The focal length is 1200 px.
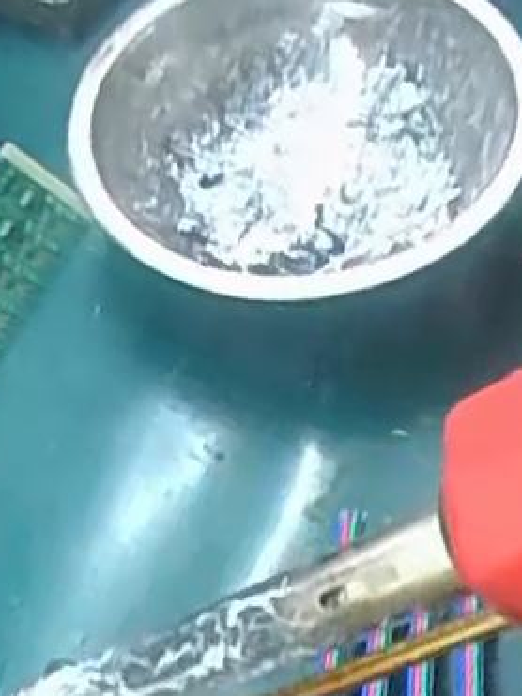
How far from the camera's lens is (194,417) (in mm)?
329

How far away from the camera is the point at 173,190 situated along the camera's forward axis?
14.47 inches

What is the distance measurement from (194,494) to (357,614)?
158 mm

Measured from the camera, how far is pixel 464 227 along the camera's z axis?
1.012ft

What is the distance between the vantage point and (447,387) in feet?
1.082

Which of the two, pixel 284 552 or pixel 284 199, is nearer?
pixel 284 552

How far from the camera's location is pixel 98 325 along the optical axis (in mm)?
348

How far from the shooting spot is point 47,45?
1.378 ft

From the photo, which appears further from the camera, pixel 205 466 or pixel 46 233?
pixel 46 233

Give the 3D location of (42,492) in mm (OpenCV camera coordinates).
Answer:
(-56, 38, 317)

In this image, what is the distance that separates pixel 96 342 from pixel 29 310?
24 mm

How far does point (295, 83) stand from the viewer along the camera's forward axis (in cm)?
38.5

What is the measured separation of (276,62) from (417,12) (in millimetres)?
48

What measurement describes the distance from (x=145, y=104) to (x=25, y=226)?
0.051m

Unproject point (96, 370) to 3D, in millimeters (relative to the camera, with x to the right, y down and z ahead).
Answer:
(-45, 6, 340)

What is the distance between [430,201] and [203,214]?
0.067m

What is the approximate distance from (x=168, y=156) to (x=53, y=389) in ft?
0.270

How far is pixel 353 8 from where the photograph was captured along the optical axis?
1.218 ft

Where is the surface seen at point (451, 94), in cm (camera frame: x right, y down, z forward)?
(5.7, -7.6, 36.3)

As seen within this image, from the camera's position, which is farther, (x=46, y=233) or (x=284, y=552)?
(x=46, y=233)

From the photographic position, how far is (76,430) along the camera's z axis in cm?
32.7
